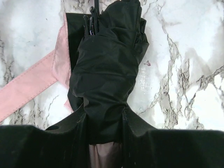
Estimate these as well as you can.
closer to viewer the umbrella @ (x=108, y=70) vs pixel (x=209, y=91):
The umbrella @ (x=108, y=70).
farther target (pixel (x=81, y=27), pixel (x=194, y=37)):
Pixel (x=194, y=37).
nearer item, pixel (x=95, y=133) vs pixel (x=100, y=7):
Pixel (x=95, y=133).
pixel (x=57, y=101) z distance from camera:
157mm.
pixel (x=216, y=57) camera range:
175mm.
